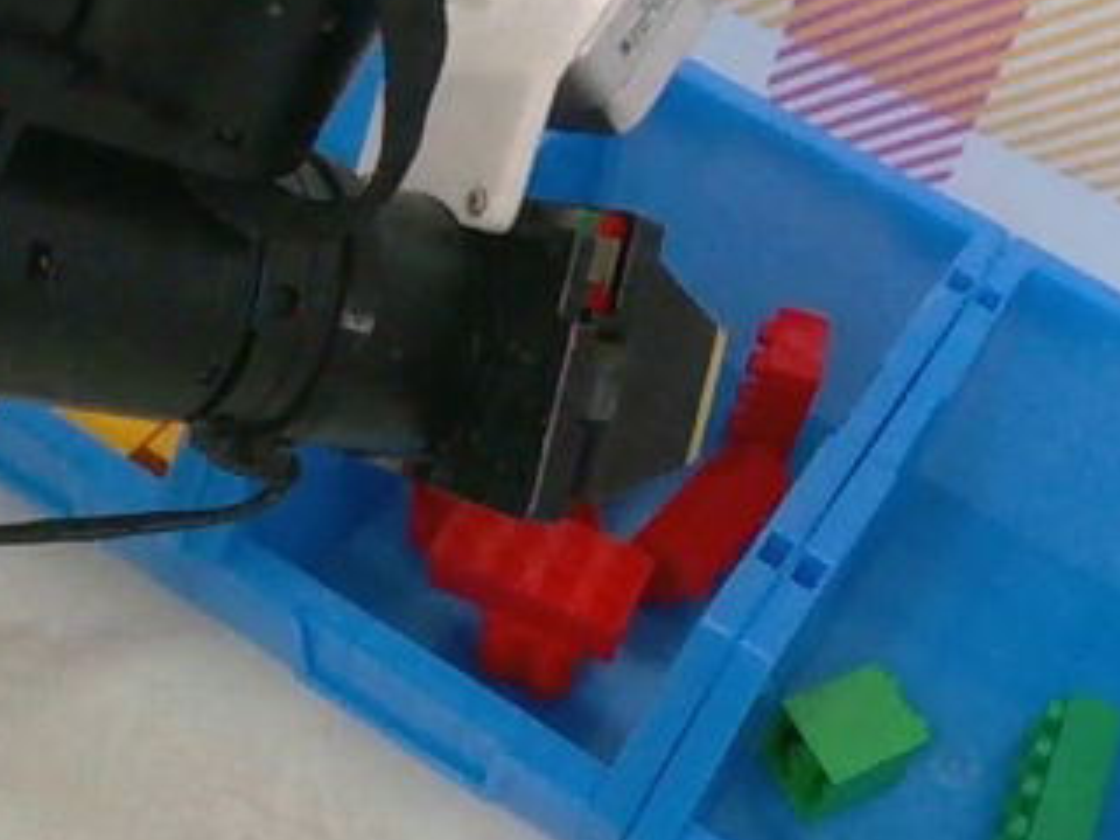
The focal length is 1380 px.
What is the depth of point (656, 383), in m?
0.318
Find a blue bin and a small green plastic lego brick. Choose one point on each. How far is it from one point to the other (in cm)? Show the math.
Blue bin: at (1090, 505), depth ≈ 52.1 cm
Small green plastic lego brick: at (841, 743), depth ≈ 43.1 cm
Difference in the image plane ≈ 13.2 cm
Depth difference = 52.1 - 43.1 = 9.0 cm
Distance = sqrt(difference in the image plane^2 + depth difference^2) = sqrt(13.2^2 + 9.0^2) = 16.0 cm
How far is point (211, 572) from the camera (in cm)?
40.6
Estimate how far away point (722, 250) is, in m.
0.519
